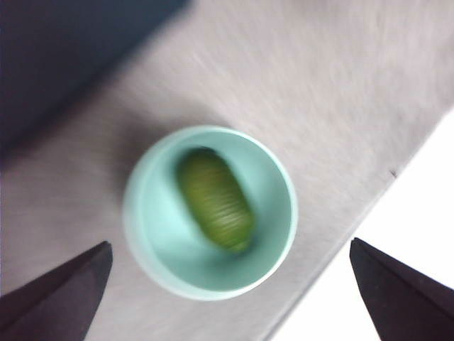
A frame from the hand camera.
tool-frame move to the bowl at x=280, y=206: right by 3.7 cm / down by 4.5 cm / forward by 12.5 cm
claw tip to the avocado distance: 11.7 cm
